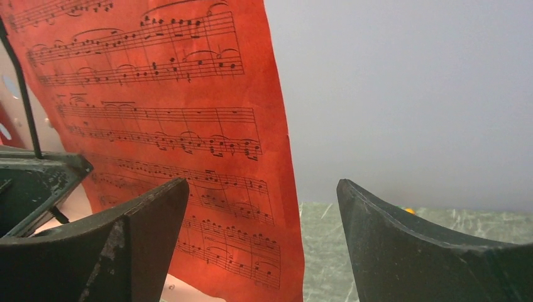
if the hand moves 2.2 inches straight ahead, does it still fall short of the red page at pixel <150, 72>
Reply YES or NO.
NO
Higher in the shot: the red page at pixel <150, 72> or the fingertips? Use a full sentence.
The red page at pixel <150, 72> is higher in the shot.
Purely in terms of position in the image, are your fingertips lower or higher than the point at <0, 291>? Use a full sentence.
In the image, the fingertips appear higher than the point at <0, 291>.
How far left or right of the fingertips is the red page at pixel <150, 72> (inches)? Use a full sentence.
Laterally, the red page at pixel <150, 72> lies away from the gripper tips by 2.0 inches to the left.
